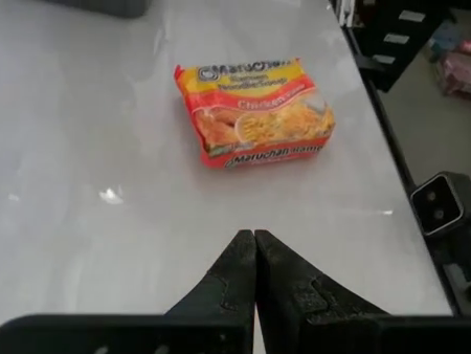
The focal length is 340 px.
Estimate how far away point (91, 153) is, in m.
0.287
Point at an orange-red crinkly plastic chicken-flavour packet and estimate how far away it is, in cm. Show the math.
Position in the image: (259, 110)
Opposite edges: (191, 117), (330, 108)
Size in pixels = sqrt((330 - 191)**2 + (117 - 108)**2) = 139 px
Physical size ~ 12.6 cm
Depth = focal length * physical size / size in pixels = 340 * 12.6 / 139 = 30.8 cm
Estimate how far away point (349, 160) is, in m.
0.331
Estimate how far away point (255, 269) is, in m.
0.080
